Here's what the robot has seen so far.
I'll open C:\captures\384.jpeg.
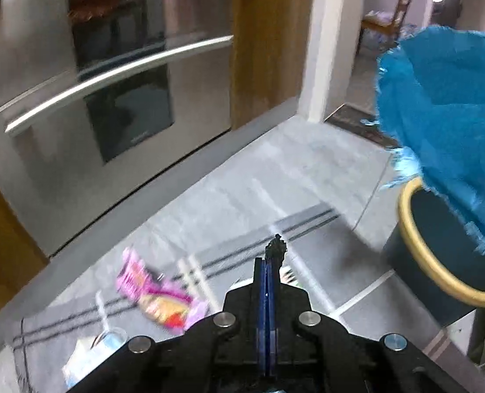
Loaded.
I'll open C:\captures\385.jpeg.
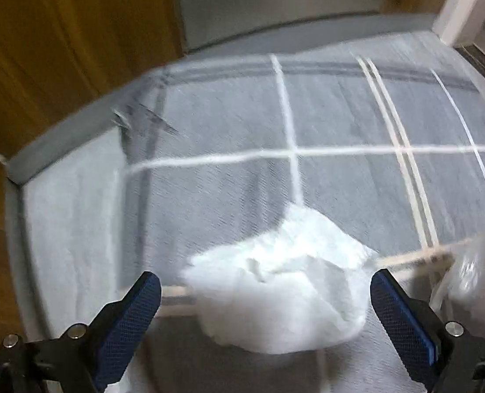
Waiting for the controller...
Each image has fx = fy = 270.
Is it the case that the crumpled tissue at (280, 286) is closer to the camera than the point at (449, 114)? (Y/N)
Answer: Y
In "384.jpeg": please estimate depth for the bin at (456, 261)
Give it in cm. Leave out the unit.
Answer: 41.2
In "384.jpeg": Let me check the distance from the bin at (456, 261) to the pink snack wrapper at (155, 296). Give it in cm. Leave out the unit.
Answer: 54.6
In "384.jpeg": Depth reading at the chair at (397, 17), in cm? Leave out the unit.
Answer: 143.9
